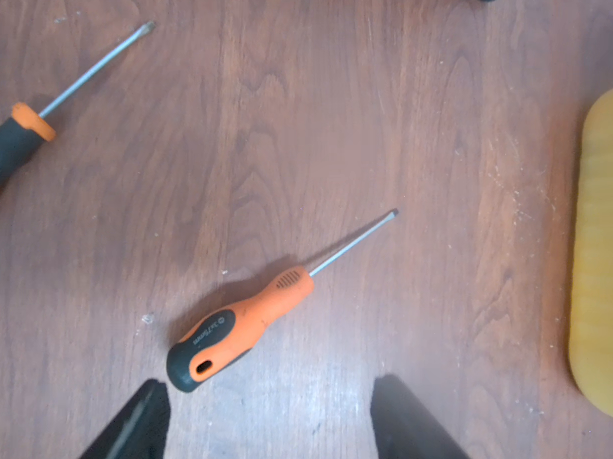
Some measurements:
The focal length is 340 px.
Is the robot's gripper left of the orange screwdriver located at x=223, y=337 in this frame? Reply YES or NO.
NO
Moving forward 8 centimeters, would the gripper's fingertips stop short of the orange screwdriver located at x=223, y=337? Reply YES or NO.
NO
